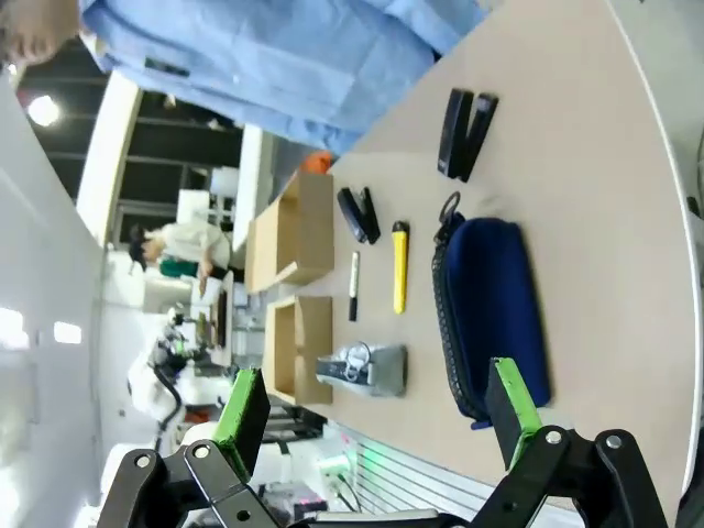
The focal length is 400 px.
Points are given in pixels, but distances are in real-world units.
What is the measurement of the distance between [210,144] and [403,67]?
23.577 feet

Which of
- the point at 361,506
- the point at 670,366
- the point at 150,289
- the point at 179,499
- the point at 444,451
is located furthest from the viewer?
the point at 150,289

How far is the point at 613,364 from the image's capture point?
29.0 cm

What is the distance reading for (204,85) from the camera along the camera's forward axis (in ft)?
2.249

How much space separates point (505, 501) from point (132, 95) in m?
8.166

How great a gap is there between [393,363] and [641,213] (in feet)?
1.315

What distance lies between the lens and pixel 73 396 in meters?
3.971

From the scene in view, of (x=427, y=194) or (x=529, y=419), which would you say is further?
(x=427, y=194)

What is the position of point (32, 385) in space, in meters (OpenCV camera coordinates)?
(-2.932, 1.044, 2.732)

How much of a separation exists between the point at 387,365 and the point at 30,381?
12.291ft

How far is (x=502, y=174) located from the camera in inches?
17.29

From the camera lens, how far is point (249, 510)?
2.98 inches

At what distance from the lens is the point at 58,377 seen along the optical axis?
3.508m

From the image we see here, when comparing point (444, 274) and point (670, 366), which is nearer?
point (670, 366)

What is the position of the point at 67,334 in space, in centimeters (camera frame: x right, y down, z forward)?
(-340.2, 75.4, 391.5)

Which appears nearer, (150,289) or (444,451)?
(444,451)

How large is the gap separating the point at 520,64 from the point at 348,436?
0.997 metres

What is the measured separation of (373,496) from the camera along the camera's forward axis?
36.35 inches

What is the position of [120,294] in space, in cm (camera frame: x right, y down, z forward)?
(-386.9, 37.2, 594.4)

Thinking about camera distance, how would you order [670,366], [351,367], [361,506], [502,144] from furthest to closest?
[361,506] → [351,367] → [502,144] → [670,366]

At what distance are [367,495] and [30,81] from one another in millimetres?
7659

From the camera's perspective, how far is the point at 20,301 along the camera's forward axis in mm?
2557

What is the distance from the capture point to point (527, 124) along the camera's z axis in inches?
15.72
